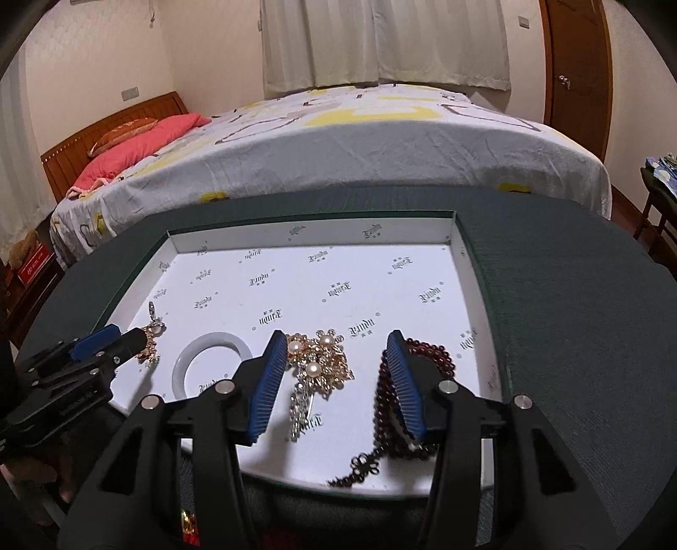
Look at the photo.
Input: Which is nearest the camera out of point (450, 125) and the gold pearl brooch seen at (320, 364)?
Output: Looks like the gold pearl brooch seen at (320, 364).
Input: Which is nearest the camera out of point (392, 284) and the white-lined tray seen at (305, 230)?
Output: Looks like point (392, 284).
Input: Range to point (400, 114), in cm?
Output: 40.1 cm or so.
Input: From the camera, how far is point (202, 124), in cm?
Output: 124.5 cm from the camera.
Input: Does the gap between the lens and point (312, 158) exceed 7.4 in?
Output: yes
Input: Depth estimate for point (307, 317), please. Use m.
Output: Roughly 0.193 m.
